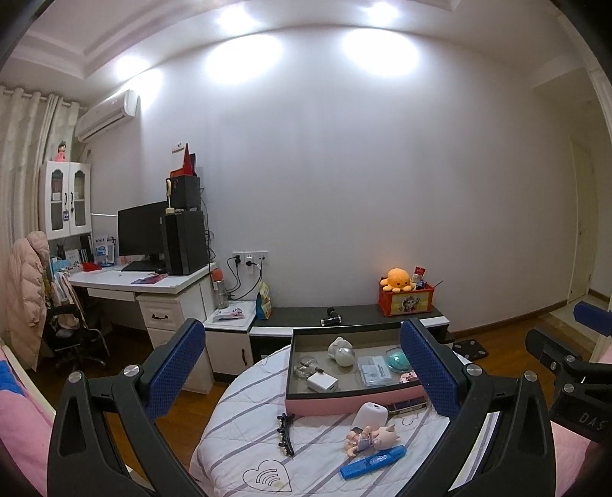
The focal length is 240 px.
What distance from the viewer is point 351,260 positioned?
151.5 cm

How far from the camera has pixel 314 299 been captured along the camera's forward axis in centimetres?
157.4

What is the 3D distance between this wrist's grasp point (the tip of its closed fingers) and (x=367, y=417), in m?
0.298

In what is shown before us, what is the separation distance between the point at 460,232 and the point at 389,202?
2.020 ft

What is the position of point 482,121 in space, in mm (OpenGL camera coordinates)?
(1486, 1067, -1260)

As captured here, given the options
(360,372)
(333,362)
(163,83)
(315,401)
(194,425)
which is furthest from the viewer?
(163,83)

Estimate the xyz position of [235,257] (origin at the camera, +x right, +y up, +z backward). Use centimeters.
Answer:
(-43.4, -3.8, -154.9)

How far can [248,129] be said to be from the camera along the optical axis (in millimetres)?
1412

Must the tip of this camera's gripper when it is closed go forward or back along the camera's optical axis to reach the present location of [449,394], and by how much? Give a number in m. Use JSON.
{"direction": "back", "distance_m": 0.072}

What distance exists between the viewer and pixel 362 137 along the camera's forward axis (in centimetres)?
137.4

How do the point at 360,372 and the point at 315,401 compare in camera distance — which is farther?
the point at 360,372

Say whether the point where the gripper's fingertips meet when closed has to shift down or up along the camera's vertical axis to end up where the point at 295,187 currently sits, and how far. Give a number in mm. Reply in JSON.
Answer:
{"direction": "up", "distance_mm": 440}

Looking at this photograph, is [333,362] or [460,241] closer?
[333,362]

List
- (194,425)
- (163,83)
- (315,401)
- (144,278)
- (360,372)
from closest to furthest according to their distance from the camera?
(315,401), (360,372), (194,425), (144,278), (163,83)

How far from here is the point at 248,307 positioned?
4.870ft

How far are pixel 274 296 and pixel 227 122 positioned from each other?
1.266 m

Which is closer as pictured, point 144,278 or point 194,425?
point 194,425

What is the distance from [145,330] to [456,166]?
2.980 meters

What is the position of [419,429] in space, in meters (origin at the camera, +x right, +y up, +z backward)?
(0.198, -0.295, -0.270)

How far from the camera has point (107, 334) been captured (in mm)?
1706

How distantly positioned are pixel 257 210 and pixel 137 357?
5.143 feet

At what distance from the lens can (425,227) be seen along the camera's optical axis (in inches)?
56.87

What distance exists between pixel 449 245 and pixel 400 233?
41.7 cm

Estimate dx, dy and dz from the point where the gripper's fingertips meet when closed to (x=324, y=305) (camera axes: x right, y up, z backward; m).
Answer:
(0.165, -0.332, -1.446)

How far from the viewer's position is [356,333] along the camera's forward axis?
56.1 cm

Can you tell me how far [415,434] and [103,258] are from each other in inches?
95.14

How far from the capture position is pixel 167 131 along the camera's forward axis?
144.9cm
